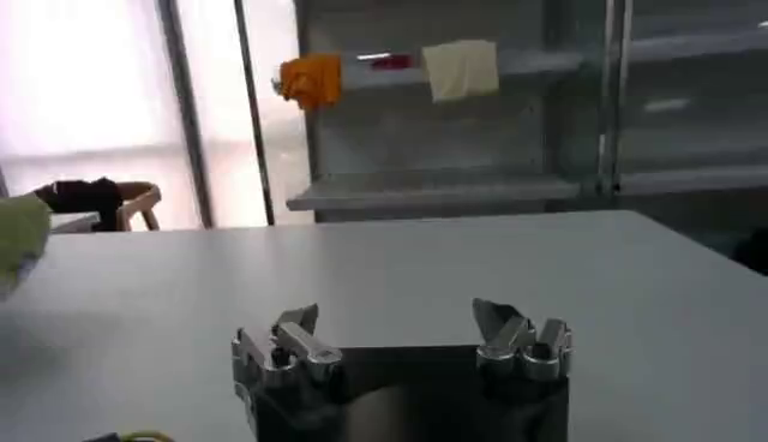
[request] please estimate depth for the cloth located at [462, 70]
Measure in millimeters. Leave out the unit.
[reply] 1109
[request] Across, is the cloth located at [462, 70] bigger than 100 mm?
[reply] Yes
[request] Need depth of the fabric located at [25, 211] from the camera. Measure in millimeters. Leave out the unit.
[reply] 394
